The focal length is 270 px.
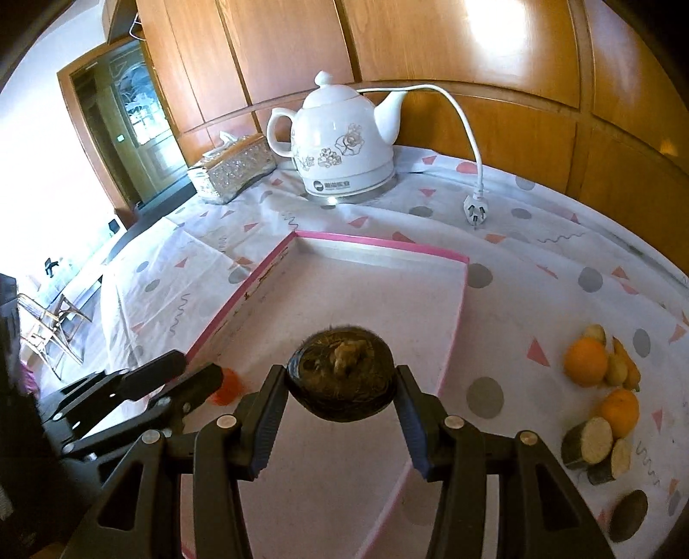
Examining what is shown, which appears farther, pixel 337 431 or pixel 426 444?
pixel 337 431

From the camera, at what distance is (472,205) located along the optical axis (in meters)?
0.27

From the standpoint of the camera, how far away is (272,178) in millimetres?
508

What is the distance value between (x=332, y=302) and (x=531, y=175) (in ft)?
1.16

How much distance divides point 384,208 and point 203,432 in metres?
0.33

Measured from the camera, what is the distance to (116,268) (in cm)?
43.8

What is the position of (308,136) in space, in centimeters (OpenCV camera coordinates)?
(-4.1, -21.8, 30.7)

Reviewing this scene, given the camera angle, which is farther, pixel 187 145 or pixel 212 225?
pixel 187 145

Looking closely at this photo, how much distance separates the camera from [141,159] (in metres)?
2.59

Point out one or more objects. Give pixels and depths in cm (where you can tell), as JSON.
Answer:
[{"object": "red fruit", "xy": [227, 390]}, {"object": "tray", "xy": [378, 247], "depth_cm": 24.7}, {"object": "dark brown round fruit", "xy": [341, 378], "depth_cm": 10.2}]

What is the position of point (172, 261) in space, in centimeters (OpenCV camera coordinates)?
(-28.1, -6.4, 38.3)

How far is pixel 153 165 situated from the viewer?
2.76m

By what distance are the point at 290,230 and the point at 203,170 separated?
0.924 ft

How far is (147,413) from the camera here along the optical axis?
0.09 m

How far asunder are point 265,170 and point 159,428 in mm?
567

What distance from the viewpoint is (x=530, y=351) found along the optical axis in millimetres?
167

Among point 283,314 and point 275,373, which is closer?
point 275,373

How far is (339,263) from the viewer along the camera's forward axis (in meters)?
0.27
